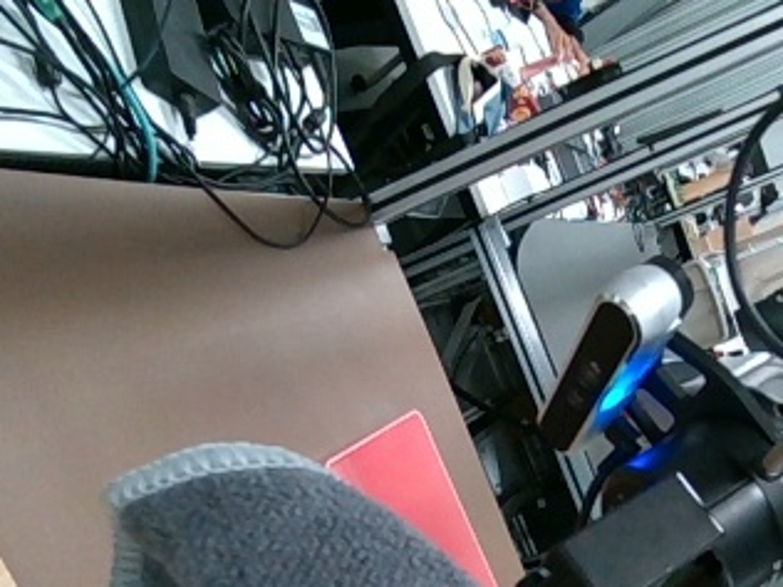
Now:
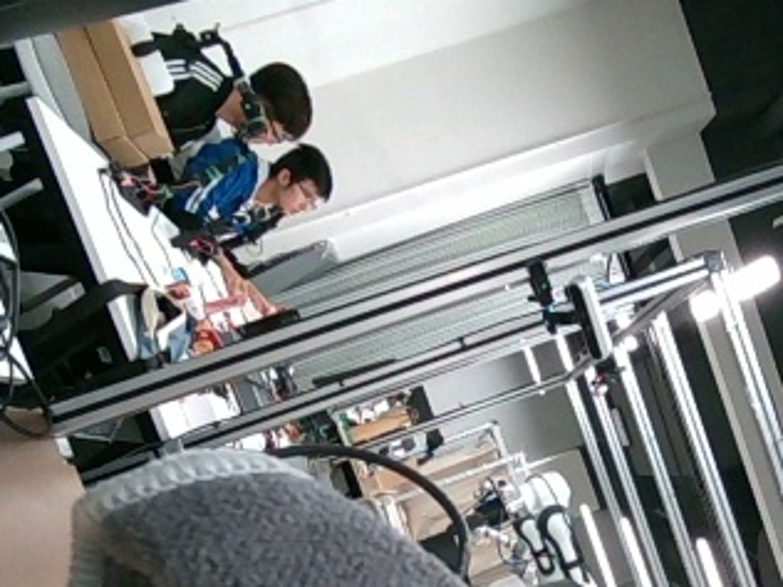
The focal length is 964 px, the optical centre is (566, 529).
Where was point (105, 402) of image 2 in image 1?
[426, 183]
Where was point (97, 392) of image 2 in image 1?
[419, 173]
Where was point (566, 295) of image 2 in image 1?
out of view
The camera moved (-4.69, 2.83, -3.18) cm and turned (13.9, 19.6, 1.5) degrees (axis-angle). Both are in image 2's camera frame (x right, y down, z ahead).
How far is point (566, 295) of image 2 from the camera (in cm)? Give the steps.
In image 1: out of view, so can't triangulate
Estimated depth ≈ 129.7 cm
